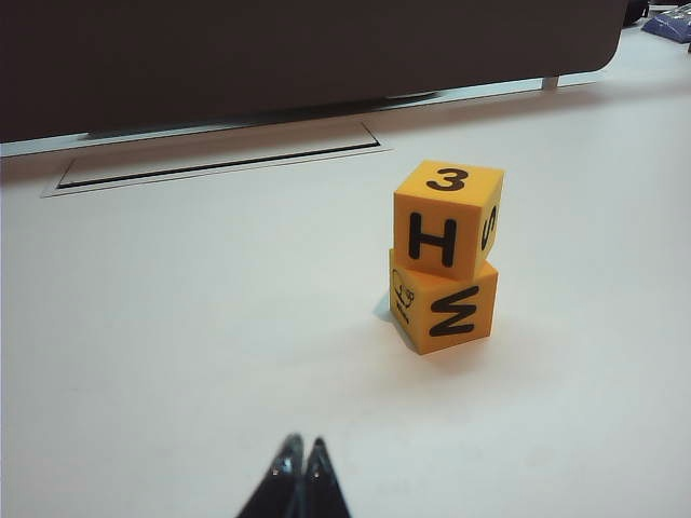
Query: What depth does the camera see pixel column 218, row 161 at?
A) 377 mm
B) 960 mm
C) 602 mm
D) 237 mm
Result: C)
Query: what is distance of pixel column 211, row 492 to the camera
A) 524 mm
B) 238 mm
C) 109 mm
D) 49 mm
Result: B)
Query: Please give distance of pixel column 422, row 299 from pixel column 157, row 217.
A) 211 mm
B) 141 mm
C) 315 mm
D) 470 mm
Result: C)
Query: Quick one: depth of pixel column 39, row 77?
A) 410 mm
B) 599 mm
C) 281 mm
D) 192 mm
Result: B)
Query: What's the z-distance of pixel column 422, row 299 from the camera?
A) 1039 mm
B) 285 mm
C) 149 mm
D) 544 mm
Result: B)
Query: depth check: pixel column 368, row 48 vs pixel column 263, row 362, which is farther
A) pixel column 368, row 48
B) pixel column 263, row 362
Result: A)
